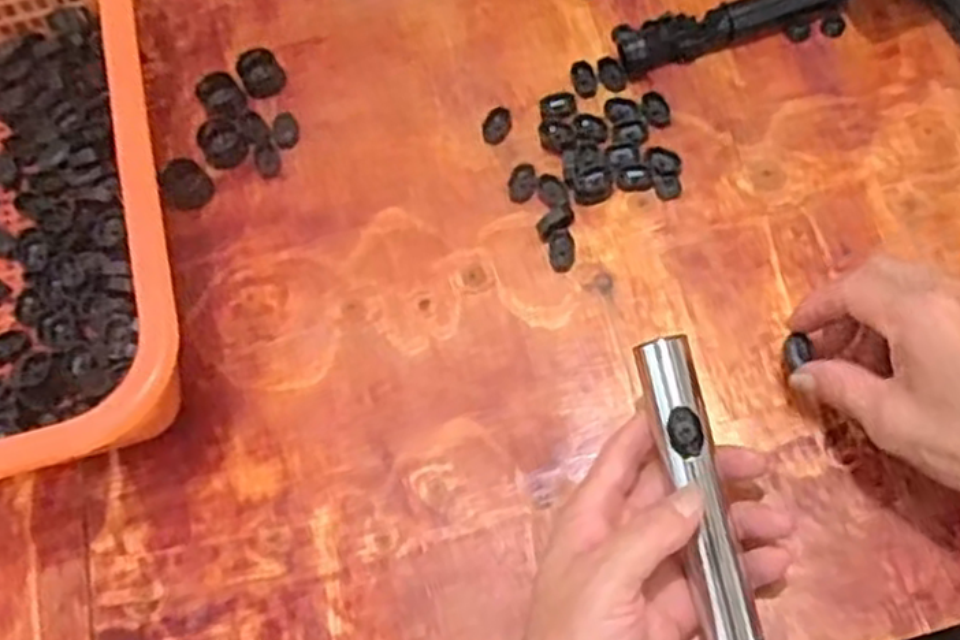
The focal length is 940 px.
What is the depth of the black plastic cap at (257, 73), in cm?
57.0
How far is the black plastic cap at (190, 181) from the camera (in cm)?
53.8
